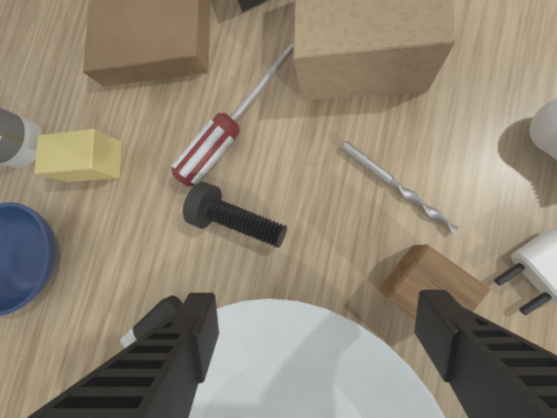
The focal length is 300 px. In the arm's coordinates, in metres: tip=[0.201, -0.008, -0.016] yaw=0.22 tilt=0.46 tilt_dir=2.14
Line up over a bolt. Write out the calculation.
Bolt: pixel (229, 215)
Where the gripper would land: (324, 287)
Offset right in the image: about -0.058 m
Offset up in the image: about 0.047 m
Image right, in the arm's axes = (cos(yaw), sin(yaw)) = (cos(0.22), sin(0.22)) = (0.976, 0.218)
Image up, in the arm's axes = (-sin(yaw), cos(yaw)) = (-0.218, 0.976)
Move = offset right * image right + offset up * image up = -0.058 * (0.976, 0.218) + 0.047 * (-0.218, 0.976) = (-0.067, 0.033) m
Goal = tip + move = (0.201, -0.008) + (-0.067, 0.033) = (0.134, 0.025) m
Length of the move = sqrt((-0.067)^2 + 0.033^2) = 0.075 m
Lined up already (within 0.02 m)? 0.075 >= 0.02, so no
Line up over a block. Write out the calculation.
Block: pixel (430, 275)
Where the gripper would land: (324, 287)
Offset right in the image: about 0.055 m
Offset up in the image: about 0.010 m
Image right, in the arm's axes = (cos(yaw), sin(yaw)) = (cos(0.22), sin(0.22)) = (0.976, 0.218)
Image up, in the arm's axes = (-sin(yaw), cos(yaw)) = (-0.218, 0.976)
Move = offset right * image right + offset up * image up = 0.055 * (0.976, 0.218) + 0.010 * (-0.218, 0.976) = (0.051, 0.022) m
Goal = tip + move = (0.201, -0.008) + (0.051, 0.022) = (0.252, 0.014) m
Length of the move = sqrt(0.051^2 + 0.022^2) = 0.056 m
Lined up already (within 0.02 m)? 0.056 >= 0.02, so no
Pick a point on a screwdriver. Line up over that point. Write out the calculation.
Screwdriver: pixel (218, 134)
Where the gripper would land: (324, 287)
Offset right in the image: about -0.066 m
Offset up in the image: about 0.102 m
Image right, in the arm's axes = (cos(yaw), sin(yaw)) = (cos(0.22), sin(0.22)) = (0.976, 0.218)
Image up, in the arm's axes = (-sin(yaw), cos(yaw)) = (-0.218, 0.976)
Move = offset right * image right + offset up * image up = -0.066 * (0.976, 0.218) + 0.102 * (-0.218, 0.976) = (-0.087, 0.085) m
Goal = tip + move = (0.201, -0.008) + (-0.087, 0.085) = (0.114, 0.077) m
Length of the move = sqrt((-0.087)^2 + 0.085^2) = 0.122 m
Lined up already (within 0.02 m)? 0.122 >= 0.02, so no
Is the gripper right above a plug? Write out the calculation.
Plug: pixel (536, 269)
Where the gripper would land: (324, 287)
Offset right in the image: about 0.112 m
Offset up in the image: about 0.012 m
Image right, in the arm's axes = (cos(yaw), sin(yaw)) = (cos(0.22), sin(0.22)) = (0.976, 0.218)
Image up, in the arm's axes = (-sin(yaw), cos(yaw)) = (-0.218, 0.976)
Move = offset right * image right + offset up * image up = 0.112 * (0.976, 0.218) + 0.012 * (-0.218, 0.976) = (0.107, 0.036) m
Goal = tip + move = (0.201, -0.008) + (0.107, 0.036) = (0.308, 0.028) m
Length of the move = sqrt(0.107^2 + 0.036^2) = 0.113 m
Lined up (within 0.02 m)? 0.113 >= 0.02, so no
